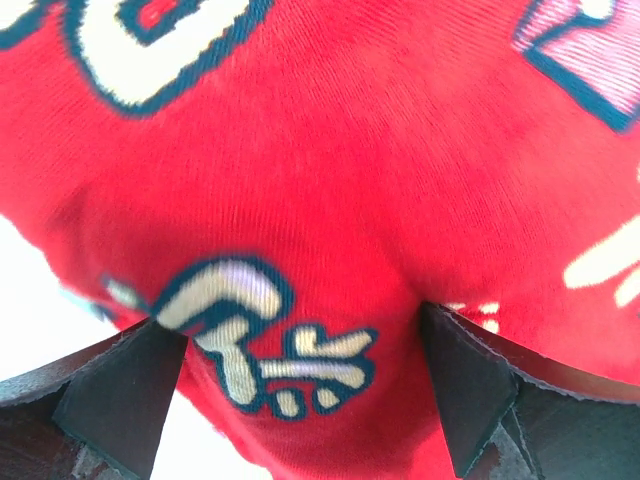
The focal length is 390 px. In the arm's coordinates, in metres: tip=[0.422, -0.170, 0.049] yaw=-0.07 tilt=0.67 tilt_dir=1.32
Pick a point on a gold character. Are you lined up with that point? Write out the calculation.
Gold character: at (250, 329)
Spot straight below the gripper: (305, 307)
Offset right in the picture ~ -0.020 m
Offset up in the picture ~ -0.002 m
Picture right, in the arm's axes = (cos(yaw), sin(yaw)) = (cos(-0.07), sin(-0.07)) = (0.998, -0.070)
Picture up, in the arm's axes = (-sin(yaw), cos(yaw)) = (0.070, 0.998)
Move = offset right * picture right + offset up * picture up = -0.020 * (0.998, -0.070) + (-0.002) * (0.070, 0.998) = (-0.020, -0.001) m
New position = tip + move = (0.422, -0.170) + (-0.020, -0.001) = (0.402, -0.171) m
Length of the move = sqrt((-0.020)**2 + (-0.001)**2) = 0.02002 m
Lined up (within 0.02 m)? 0.02002 >= 0.02, so no
